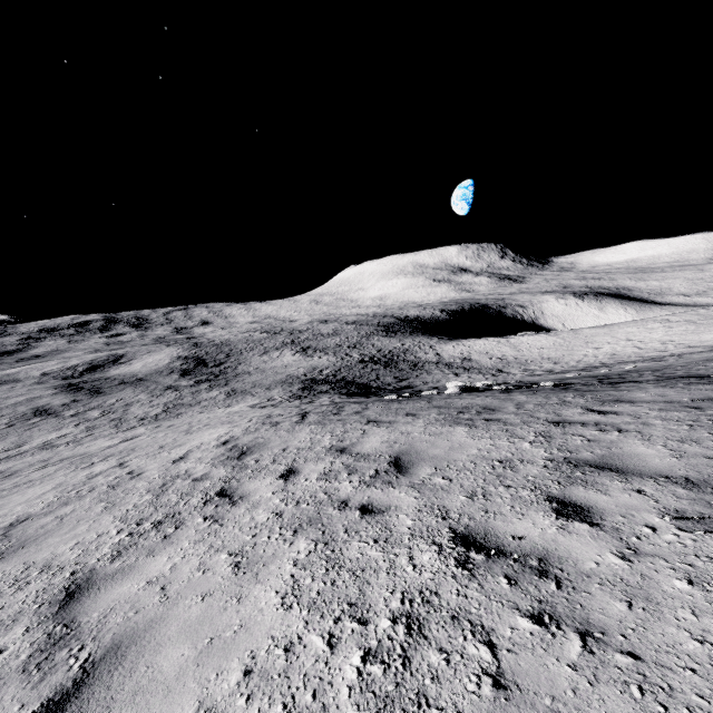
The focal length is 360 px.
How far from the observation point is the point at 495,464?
4.76m

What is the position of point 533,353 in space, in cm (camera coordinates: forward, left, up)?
(4325, -2142, 34)

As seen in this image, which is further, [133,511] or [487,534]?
[133,511]

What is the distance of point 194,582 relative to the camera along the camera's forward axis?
337 centimetres

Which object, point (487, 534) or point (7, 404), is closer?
point (487, 534)

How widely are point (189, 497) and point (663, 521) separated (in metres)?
6.07

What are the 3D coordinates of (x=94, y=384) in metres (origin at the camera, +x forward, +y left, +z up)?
(48.28, 35.53, -3.85)

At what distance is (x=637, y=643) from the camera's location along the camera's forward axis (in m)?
1.92

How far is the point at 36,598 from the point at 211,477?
3.07 m

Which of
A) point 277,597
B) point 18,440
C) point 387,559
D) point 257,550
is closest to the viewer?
point 277,597

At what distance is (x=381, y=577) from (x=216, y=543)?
2.19 meters

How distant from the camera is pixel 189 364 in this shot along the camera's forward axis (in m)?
59.7

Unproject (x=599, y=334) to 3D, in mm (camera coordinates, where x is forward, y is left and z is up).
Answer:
(43219, -29510, 2634)

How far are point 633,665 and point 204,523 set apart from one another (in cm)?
452

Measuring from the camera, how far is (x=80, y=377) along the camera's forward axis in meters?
59.3

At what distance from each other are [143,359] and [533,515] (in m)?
78.7

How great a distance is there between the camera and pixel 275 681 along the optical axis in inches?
83.7

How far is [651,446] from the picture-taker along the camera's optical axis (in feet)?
14.8

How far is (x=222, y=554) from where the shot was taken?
378cm

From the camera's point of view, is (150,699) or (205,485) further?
(205,485)

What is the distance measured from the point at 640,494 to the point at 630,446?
1456mm

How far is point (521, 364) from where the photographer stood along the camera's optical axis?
38.5m

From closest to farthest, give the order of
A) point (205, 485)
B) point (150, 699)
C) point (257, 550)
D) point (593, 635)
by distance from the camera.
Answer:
point (593, 635) → point (150, 699) → point (257, 550) → point (205, 485)
